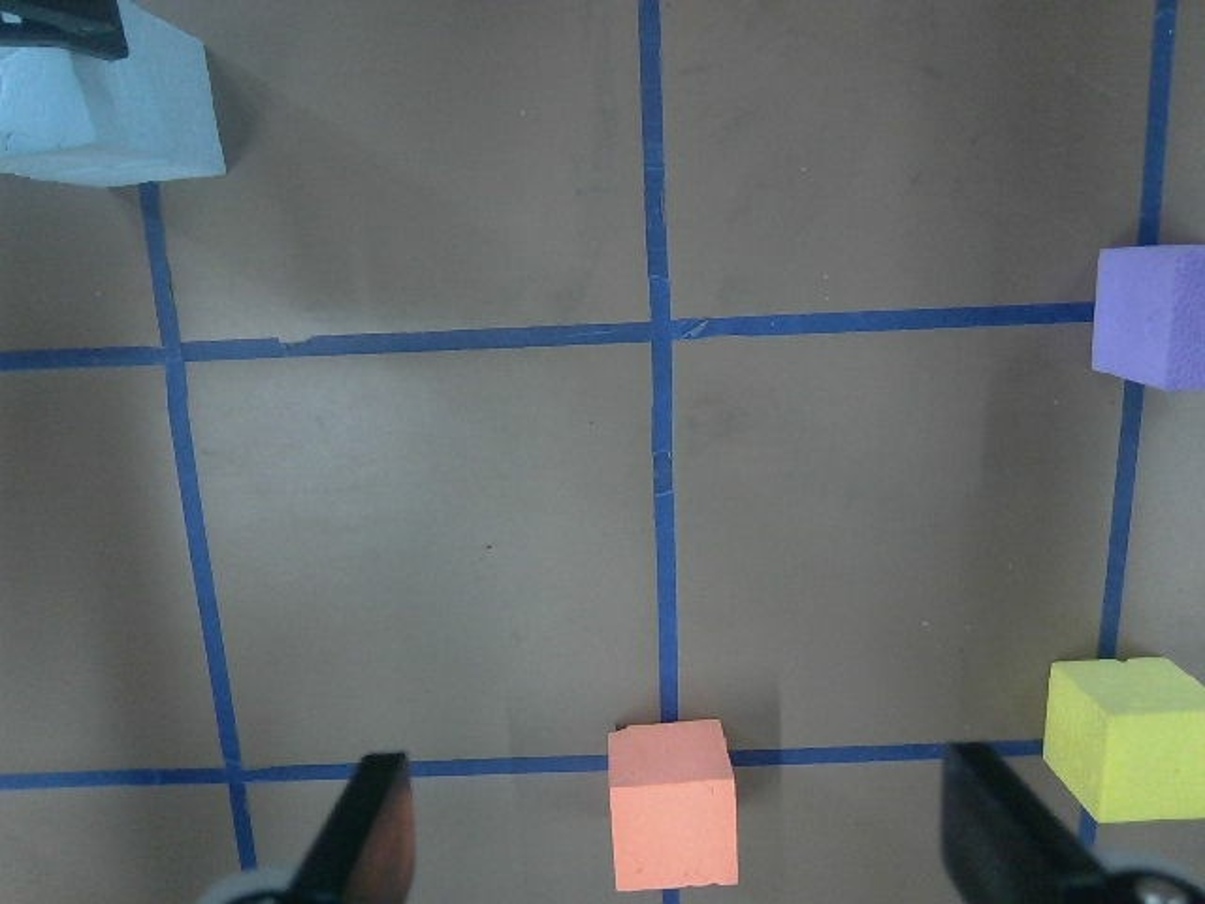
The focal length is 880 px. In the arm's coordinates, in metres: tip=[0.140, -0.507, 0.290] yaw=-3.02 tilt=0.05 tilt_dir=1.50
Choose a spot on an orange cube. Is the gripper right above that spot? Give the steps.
Orange cube: pixel (667, 771)
Spot straight below the gripper: (636, 470)
Error right in the image ≈ 0.012 m
Error up in the image ≈ -0.146 m
Image right, in the arm's axes = (cos(yaw), sin(yaw)) = (cos(-3.02), sin(-3.02)) = (-0.993, -0.121)
Image up, in the arm's axes = (-sin(yaw), cos(yaw)) = (0.121, -0.993)
Move = error right × image right + error up × image up = 0.012 × (-0.993, -0.121) + (-0.146) × (0.121, -0.993) = (-0.030, 0.144) m
Goal = tip + move = (0.140, -0.507) + (-0.030, 0.144) = (0.110, -0.363) m
Distance to move = √((-0.030)² + 0.144²) = 0.147 m
Lined up (within 0.02 m)? 0.147 ≥ 0.02, so no
